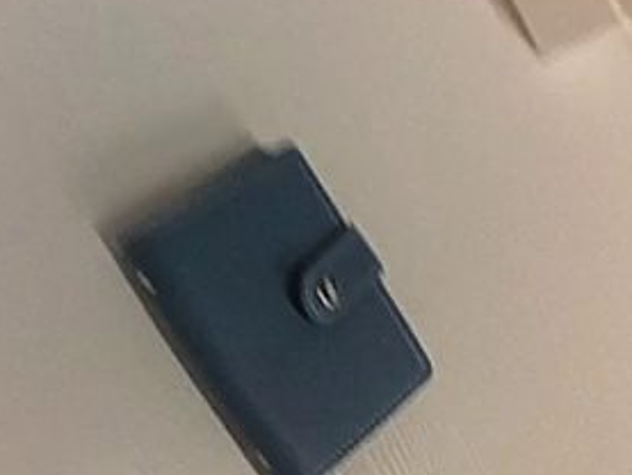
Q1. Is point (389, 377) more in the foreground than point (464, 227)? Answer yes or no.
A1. yes

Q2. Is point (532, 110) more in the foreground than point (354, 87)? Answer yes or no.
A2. no

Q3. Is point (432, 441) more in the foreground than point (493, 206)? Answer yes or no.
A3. yes

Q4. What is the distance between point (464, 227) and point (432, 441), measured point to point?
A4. ~9.1 cm

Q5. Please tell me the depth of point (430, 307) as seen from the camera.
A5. ~30.7 cm

